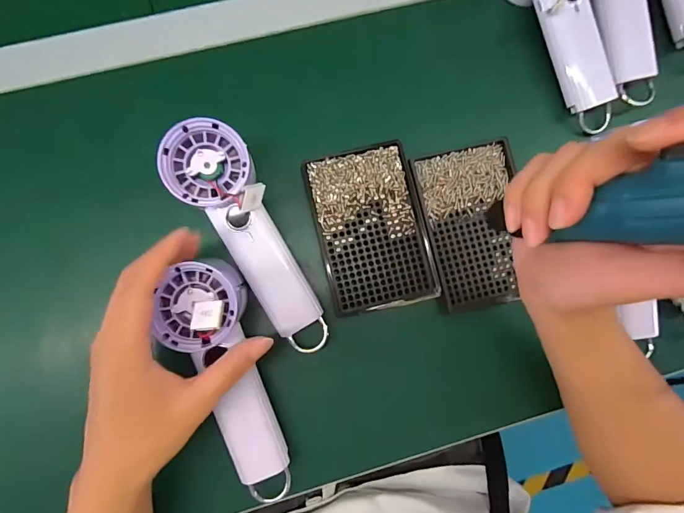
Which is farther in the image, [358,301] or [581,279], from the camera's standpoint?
[358,301]

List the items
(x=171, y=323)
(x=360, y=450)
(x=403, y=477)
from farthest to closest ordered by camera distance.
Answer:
(x=360, y=450) → (x=403, y=477) → (x=171, y=323)

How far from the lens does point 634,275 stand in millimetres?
177

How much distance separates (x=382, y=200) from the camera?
33.3 cm

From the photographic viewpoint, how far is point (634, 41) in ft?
1.143

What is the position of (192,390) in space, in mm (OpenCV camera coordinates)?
(-97, 87, 250)

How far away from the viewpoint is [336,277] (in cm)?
32.5

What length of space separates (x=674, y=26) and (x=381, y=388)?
504mm

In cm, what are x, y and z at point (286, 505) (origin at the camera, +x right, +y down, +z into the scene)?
(-5.7, 25.7, 39.6)

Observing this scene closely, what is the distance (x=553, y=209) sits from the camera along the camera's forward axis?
0.628ft

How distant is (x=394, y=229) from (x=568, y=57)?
0.219 meters

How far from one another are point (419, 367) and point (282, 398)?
0.620 feet

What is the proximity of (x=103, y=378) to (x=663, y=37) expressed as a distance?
565mm

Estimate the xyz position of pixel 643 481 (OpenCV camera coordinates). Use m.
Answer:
(0.212, 0.159, 0.271)

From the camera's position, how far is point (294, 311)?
313 mm

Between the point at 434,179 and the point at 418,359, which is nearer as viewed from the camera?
the point at 434,179

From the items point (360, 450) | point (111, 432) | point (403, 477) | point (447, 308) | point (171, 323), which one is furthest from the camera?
point (360, 450)

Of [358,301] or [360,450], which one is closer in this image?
[358,301]

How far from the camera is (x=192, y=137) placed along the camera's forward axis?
28.6 centimetres

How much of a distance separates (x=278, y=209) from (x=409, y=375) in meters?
0.300

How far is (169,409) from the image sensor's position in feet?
0.813

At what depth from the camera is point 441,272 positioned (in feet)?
1.083

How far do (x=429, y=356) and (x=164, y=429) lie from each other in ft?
1.204
